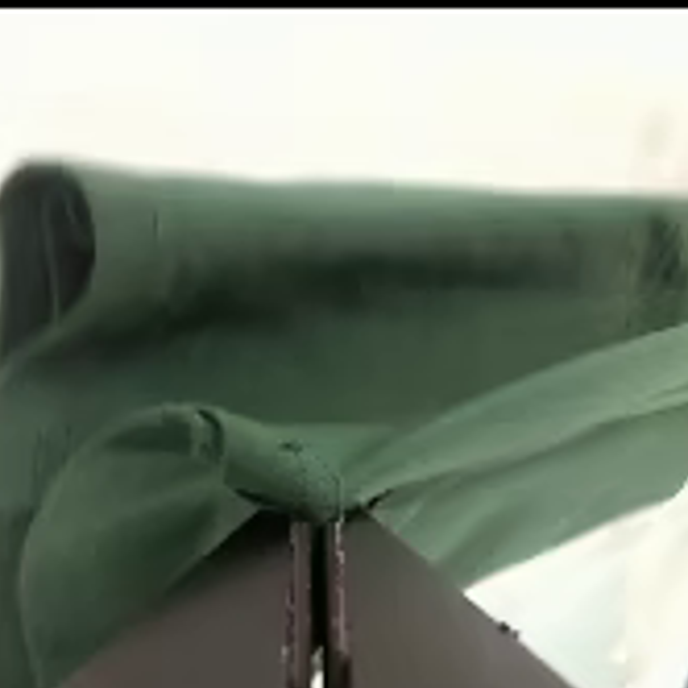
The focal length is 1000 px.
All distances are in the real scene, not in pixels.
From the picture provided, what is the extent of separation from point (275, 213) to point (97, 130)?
0.185 feet

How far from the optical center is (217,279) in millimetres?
238

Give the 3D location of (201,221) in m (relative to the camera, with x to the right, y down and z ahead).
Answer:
(-0.033, -0.028, 0.229)

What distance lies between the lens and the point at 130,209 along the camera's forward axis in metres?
0.21

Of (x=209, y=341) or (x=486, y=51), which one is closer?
(x=209, y=341)

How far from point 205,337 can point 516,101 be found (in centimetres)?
15.3

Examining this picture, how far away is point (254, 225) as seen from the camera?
0.797 feet

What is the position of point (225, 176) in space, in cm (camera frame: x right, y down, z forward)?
(-2.8, -4.0, 23.6)

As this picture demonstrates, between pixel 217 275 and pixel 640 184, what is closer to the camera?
pixel 217 275

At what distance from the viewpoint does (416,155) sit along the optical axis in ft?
0.97

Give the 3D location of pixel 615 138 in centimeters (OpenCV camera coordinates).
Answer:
(10.9, -8.3, 40.6)

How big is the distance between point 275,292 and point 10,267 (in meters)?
0.08

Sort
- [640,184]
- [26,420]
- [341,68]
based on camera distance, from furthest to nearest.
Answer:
[640,184], [341,68], [26,420]

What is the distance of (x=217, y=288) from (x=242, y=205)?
0.02 meters

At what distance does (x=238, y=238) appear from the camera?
24.0 cm

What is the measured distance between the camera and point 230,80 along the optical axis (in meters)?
0.23

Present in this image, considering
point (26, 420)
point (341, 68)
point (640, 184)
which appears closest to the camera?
point (26, 420)

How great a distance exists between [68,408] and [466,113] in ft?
0.54

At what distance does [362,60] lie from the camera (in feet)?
0.88

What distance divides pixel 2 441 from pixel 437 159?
163 millimetres

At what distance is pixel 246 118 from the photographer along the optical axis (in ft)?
0.78

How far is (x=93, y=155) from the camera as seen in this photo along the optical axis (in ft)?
0.67

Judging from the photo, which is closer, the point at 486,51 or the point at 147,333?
the point at 147,333
